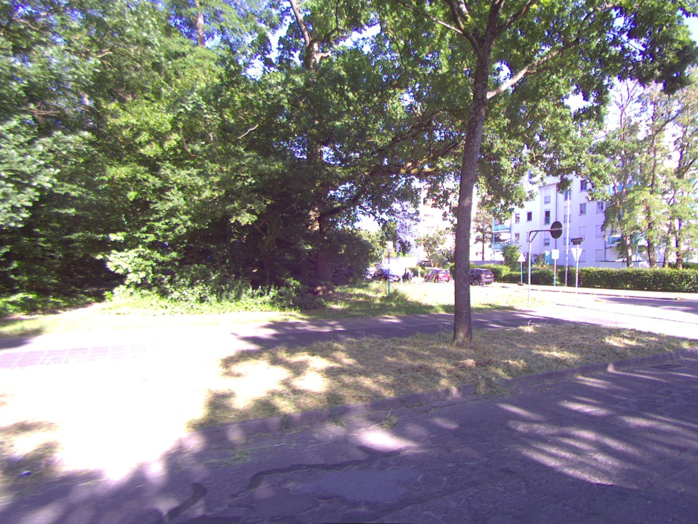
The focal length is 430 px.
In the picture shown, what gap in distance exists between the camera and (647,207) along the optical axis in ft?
105

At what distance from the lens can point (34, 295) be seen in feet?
50.8

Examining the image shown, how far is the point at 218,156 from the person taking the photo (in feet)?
30.5

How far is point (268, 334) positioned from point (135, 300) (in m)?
6.70

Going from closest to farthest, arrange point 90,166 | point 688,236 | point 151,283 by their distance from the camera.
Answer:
1. point 90,166
2. point 151,283
3. point 688,236

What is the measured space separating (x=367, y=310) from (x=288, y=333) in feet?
13.8

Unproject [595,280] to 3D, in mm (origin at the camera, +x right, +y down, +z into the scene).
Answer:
(20484, 1502, 34824)

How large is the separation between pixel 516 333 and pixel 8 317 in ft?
38.3

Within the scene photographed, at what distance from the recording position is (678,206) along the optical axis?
31.5m

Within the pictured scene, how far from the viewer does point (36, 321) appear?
939 centimetres

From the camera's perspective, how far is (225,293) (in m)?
13.7

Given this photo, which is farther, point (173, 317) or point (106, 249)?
point (106, 249)

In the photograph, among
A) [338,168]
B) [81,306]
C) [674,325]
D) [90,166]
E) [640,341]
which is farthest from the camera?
[90,166]

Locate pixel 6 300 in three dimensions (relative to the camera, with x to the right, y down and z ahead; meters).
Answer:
(-10.47, 1.13, 13.63)

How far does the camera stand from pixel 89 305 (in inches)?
566

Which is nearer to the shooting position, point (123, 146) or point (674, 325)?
point (674, 325)

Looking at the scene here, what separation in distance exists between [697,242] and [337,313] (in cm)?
3570

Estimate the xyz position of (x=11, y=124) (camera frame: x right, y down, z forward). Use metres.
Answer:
(-7.68, -3.00, 10.17)

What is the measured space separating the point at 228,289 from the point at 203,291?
749 millimetres

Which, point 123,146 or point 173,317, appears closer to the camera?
point 173,317

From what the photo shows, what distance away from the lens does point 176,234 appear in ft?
56.9

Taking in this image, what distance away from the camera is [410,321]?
10994 mm

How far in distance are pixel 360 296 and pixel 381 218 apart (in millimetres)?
3407
